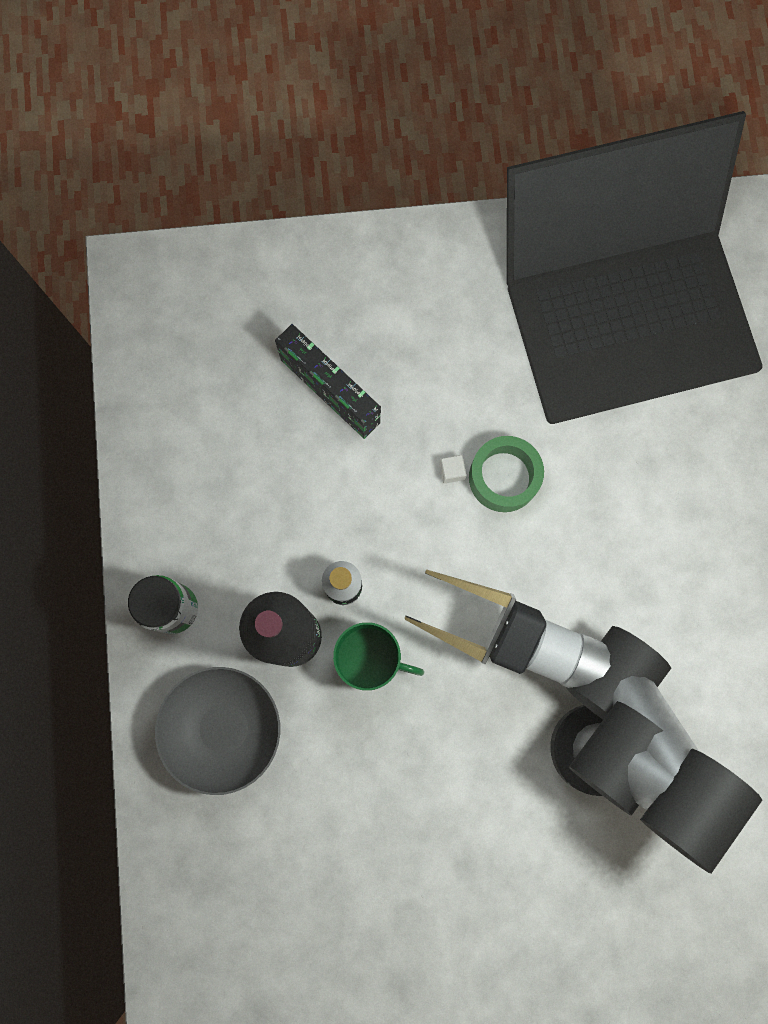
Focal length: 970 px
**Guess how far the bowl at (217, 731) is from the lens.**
approximately 1.38 m

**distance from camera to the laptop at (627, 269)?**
approximately 1.50 m

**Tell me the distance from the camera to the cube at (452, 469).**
approximately 1.42 m

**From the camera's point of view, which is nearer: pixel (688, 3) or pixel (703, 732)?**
pixel (703, 732)

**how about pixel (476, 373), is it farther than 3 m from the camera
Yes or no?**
no

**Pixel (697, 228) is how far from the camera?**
approximately 1.49 m

